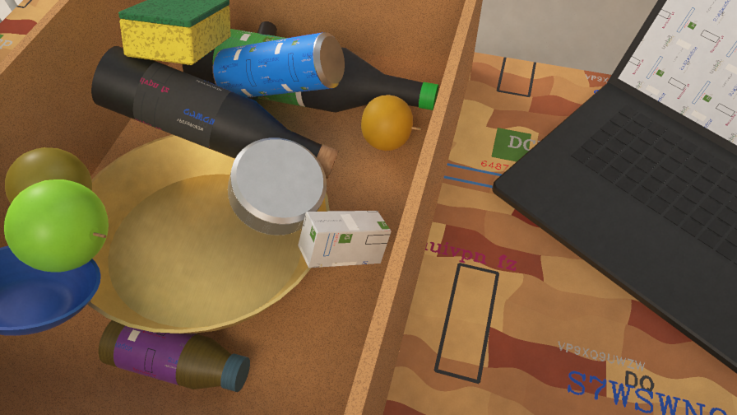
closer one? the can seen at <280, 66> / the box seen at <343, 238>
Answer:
the box
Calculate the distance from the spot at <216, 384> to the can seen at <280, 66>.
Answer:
about 298 millimetres
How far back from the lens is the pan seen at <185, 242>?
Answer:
about 552 millimetres
